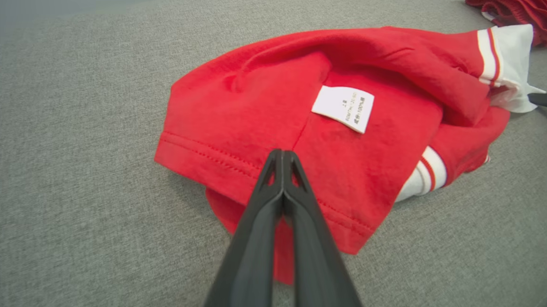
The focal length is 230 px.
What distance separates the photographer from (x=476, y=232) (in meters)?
0.15

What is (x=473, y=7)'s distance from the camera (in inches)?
12.71

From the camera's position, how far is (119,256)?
122 millimetres

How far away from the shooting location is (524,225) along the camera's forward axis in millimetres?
159

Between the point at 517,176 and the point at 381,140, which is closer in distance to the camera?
the point at 381,140

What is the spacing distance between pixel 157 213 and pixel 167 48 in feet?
0.50

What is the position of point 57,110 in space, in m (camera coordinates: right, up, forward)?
(-0.159, 0.031, 0.161)

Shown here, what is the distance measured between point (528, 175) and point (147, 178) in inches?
11.49

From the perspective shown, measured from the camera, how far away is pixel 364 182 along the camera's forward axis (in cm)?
13.0

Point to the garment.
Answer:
[257,101]

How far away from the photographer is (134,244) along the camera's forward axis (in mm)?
125

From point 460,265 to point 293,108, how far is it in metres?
0.15

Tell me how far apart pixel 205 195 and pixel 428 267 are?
14.3 centimetres

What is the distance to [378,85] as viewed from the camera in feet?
0.51

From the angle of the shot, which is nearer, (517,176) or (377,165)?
(377,165)

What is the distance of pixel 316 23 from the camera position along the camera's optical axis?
0.811ft

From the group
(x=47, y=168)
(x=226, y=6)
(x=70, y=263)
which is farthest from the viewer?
(x=226, y=6)

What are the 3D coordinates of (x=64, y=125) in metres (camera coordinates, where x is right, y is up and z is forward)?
(-0.147, 0.019, 0.155)
